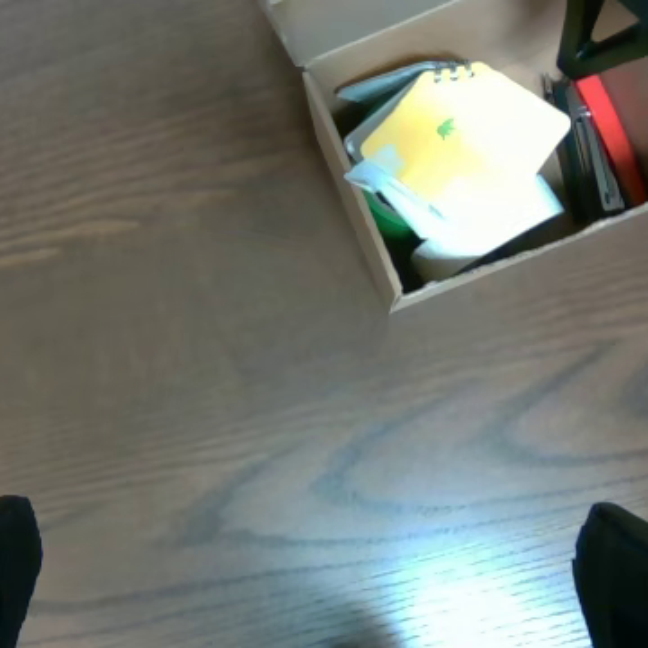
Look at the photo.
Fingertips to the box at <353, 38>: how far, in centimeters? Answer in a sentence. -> From the fingertips, the distance to the box at <353, 38> comes to 29.0 centimeters.
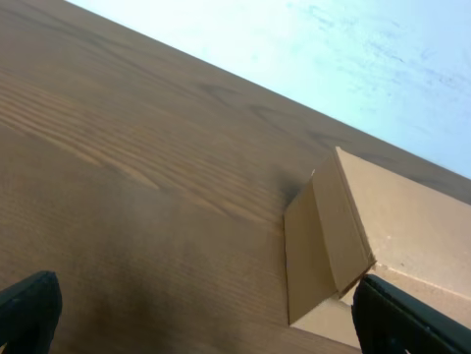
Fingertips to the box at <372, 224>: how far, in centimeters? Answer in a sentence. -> From the fingertips, the distance to the box at <372, 224> comes to 17.2 centimeters.
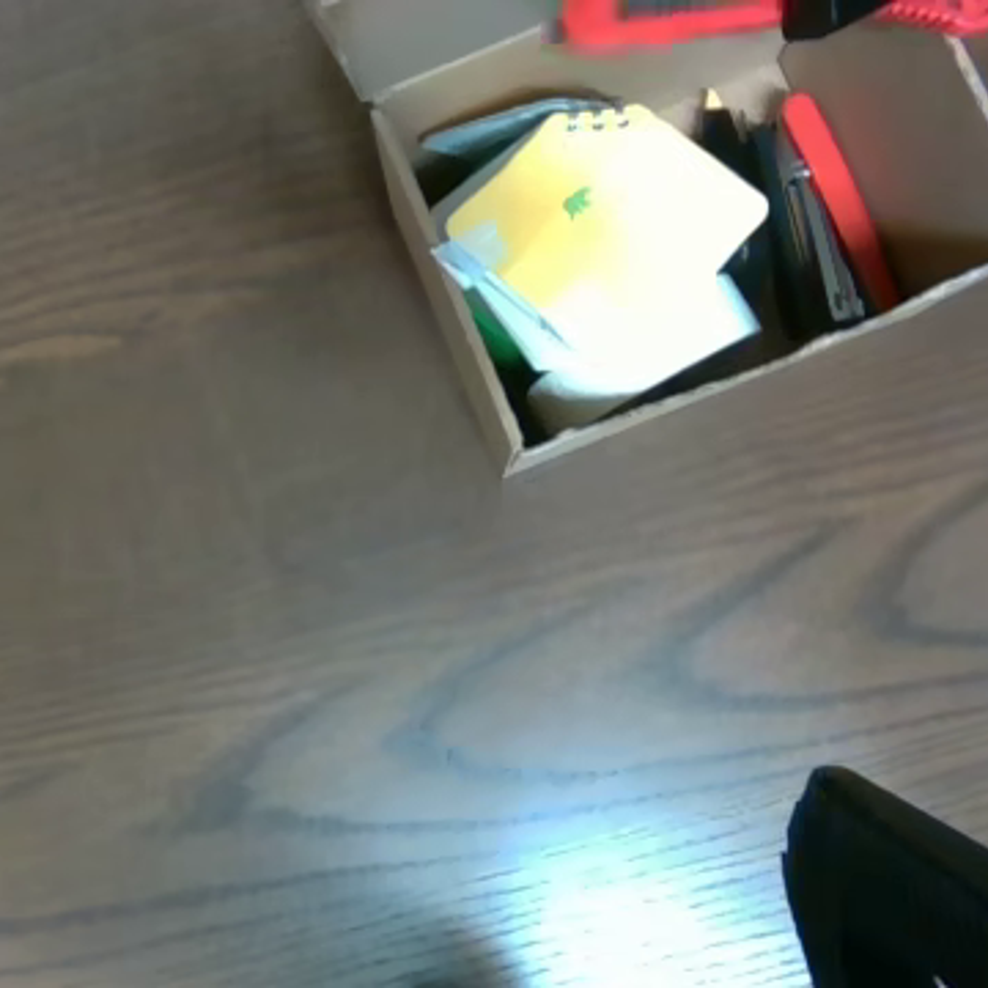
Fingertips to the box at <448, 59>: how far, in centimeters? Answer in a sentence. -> From the fingertips, the distance to the box at <448, 59> comes to 29.1 centimeters.
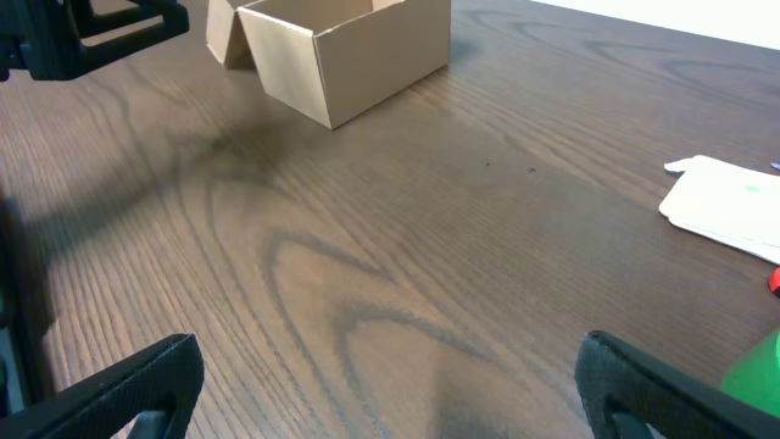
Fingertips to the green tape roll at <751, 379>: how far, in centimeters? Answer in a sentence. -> From the fingertips, the distance to the green tape roll at <751, 379> comes to 20.1 centimeters.
